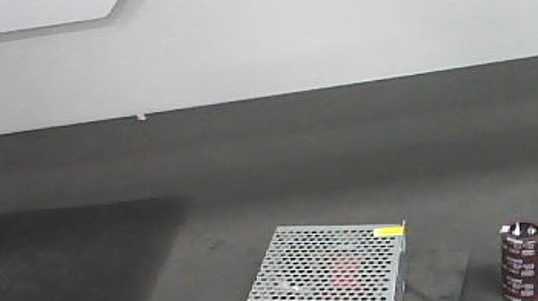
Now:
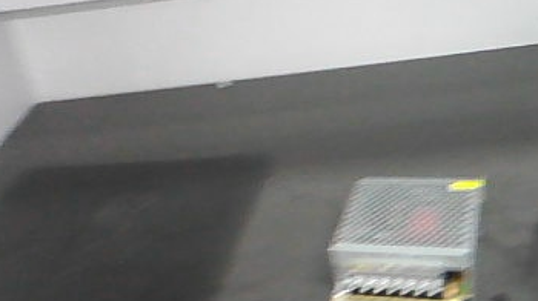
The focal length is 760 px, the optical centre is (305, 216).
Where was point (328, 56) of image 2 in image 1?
[249, 85]
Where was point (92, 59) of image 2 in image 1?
out of view
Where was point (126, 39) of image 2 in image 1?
[32, 73]
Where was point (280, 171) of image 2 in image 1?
[195, 215]
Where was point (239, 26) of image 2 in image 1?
[153, 57]
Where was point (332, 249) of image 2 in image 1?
out of view
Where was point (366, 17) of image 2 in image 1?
[287, 44]
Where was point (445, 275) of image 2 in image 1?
out of view
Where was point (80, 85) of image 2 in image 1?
out of view
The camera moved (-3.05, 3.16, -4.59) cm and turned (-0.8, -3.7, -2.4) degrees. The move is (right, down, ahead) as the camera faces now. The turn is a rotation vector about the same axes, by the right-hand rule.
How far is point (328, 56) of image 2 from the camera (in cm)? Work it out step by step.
Same point in image 1: (249, 85)
Lens distortion: small
With the camera's turn undone = (249, 85) rotated by (0.8, 3.7, 2.4) degrees = (304, 73)
Parallax in x = 304 − 328 = -24 px
Pixels from centre = 304 − 305 = -1 px
Depth = (focal length × move right − pixels from centre × move ahead) ÷ parallax = (760 × (-3.05) − (-1) × (-4.59)) ÷ (-24) = (-2318 − 4.59) ÷ (-24) = -2322.59 ÷ (-24) = 96.8 cm
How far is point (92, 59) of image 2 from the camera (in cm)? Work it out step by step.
Same point in image 1: out of view, so can't triangulate
Depth ≈ 98.6 cm
